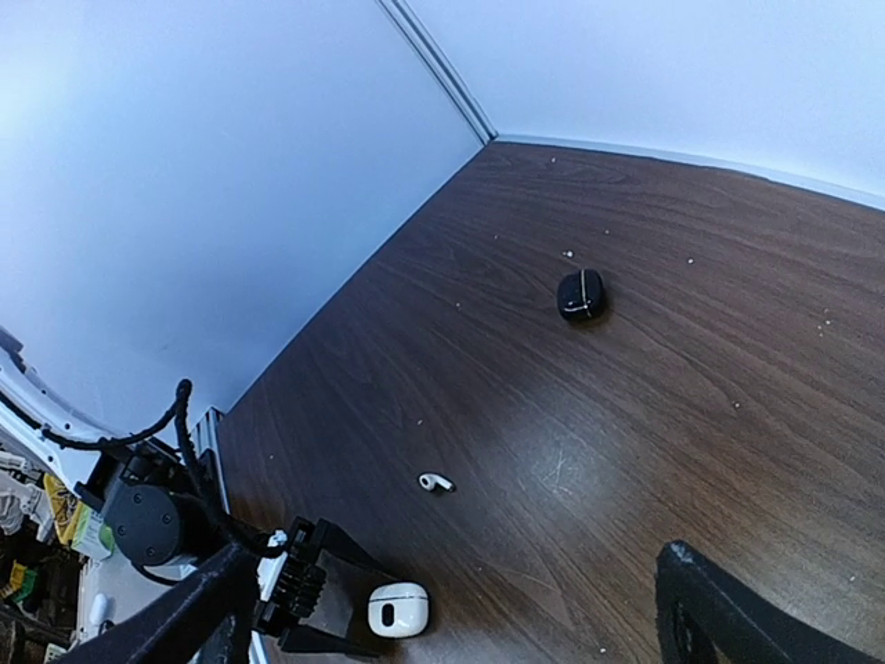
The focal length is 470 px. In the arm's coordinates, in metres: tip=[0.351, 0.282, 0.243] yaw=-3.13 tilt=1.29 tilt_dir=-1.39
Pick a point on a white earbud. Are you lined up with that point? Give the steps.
White earbud: at (429, 480)
Spot straight below the gripper: (653, 649)
Error right in the picture ≈ -0.157 m
Error up in the picture ≈ 0.172 m
Picture right, in the arm's axes = (cos(yaw), sin(yaw)) = (cos(-3.13), sin(-3.13)) = (-1.000, -0.012)
Picture up, in the arm's axes = (-sin(yaw), cos(yaw)) = (0.012, -1.000)
Move = error right * picture right + error up * picture up = -0.157 * (-1.000, -0.012) + 0.172 * (0.012, -1.000) = (0.159, -0.170) m
Target = tip + move = (0.351, 0.282) + (0.159, -0.170) = (0.510, 0.112) m
Distance to move = sqrt(0.159^2 + (-0.170)^2) = 0.233 m
Lined up (within 0.02 m)? 0.233 >= 0.02, so no
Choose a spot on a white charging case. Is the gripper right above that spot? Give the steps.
White charging case: at (397, 605)
Spot straight below the gripper: (653, 649)
Error right in the picture ≈ -0.181 m
Error up in the picture ≈ 0.060 m
Picture right, in the arm's axes = (cos(yaw), sin(yaw)) = (cos(-3.13), sin(-3.13)) = (-1.000, -0.012)
Picture up, in the arm's axes = (-sin(yaw), cos(yaw)) = (0.012, -1.000)
Move = error right * picture right + error up * picture up = -0.181 * (-1.000, -0.012) + 0.060 * (0.012, -1.000) = (0.182, -0.058) m
Target = tip + move = (0.351, 0.282) + (0.182, -0.058) = (0.533, 0.224) m
Distance to move = sqrt(0.182^2 + (-0.058)^2) = 0.191 m
Lined up (within 0.02 m)? 0.191 >= 0.02, so no
